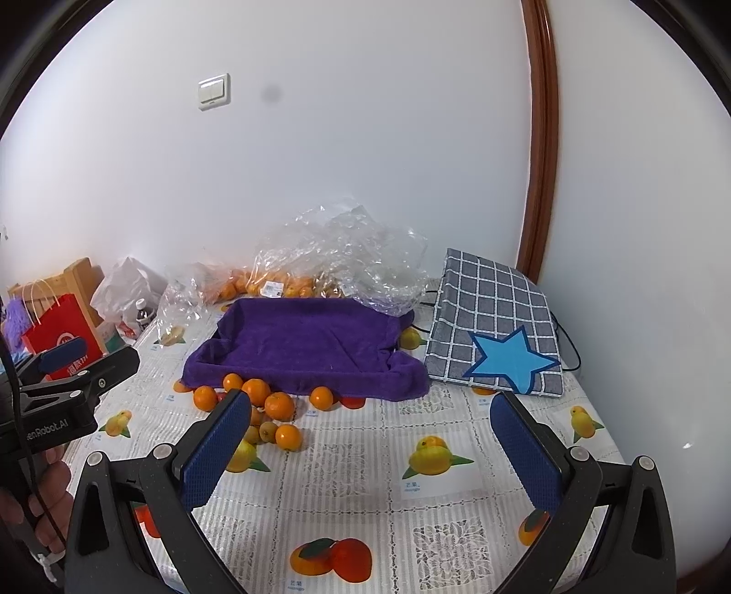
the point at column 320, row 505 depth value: 253 mm
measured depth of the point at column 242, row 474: 277 mm
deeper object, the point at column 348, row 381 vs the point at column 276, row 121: The point at column 276, row 121
